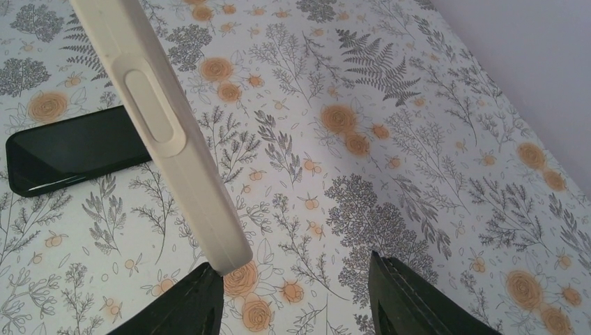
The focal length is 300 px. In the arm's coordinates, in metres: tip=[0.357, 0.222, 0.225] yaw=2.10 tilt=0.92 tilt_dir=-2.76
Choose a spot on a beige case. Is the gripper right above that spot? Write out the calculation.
Beige case: pixel (113, 20)
Spot straight below the gripper: (263, 305)
Offset right in the image ≈ -0.054 m
Offset up in the image ≈ 0.052 m
Image right, in the arm's axes = (cos(yaw), sin(yaw)) = (cos(2.10), sin(2.10)) = (-0.505, 0.863)
Image up, in the arm's axes = (-sin(yaw), cos(yaw)) = (-0.863, -0.505)
Move = offset right × image right + offset up × image up = -0.054 × (-0.505, 0.863) + 0.052 × (-0.863, -0.505) = (-0.018, -0.073) m
New position = tip + move = (0.357, 0.222) + (-0.018, -0.073) = (0.339, 0.149) m
Length of the move = √((-0.018)² + (-0.073)²) = 0.075 m
Lined up (within 0.02 m)? 0.075 ≥ 0.02, so no
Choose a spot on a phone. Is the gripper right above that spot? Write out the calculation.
Phone: pixel (72, 150)
Spot straight below the gripper: (263, 305)
Offset right in the image ≈ -0.210 m
Offset up in the image ≈ 0.144 m
Image right, in the arm's axes = (cos(yaw), sin(yaw)) = (cos(2.10), sin(2.10)) = (-0.505, 0.863)
Image up, in the arm's axes = (-sin(yaw), cos(yaw)) = (-0.863, -0.505)
Move = offset right × image right + offset up × image up = -0.210 × (-0.505, 0.863) + 0.144 × (-0.863, -0.505) = (-0.018, -0.254) m
New position = tip + move = (0.357, 0.222) + (-0.018, -0.254) = (0.339, -0.032) m
Length of the move = √((-0.018)² + (-0.254)²) = 0.255 m
Lined up (within 0.02 m)? 0.255 ≥ 0.02, so no
